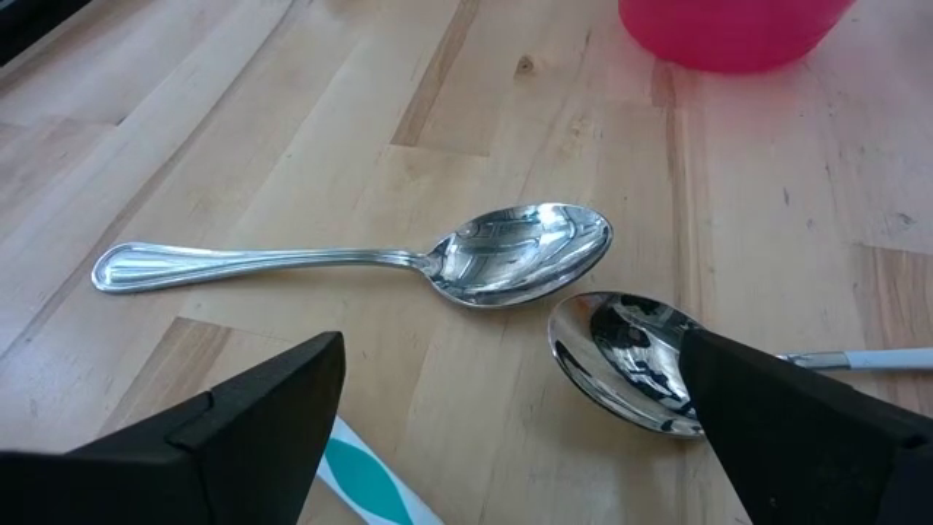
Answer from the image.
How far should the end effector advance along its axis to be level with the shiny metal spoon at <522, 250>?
4.7 cm or so.

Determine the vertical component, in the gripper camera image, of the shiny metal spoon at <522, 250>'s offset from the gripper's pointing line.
Should be 0.9 cm up.

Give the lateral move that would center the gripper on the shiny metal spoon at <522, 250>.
For the shiny metal spoon at <522, 250>: 0.6 cm right.

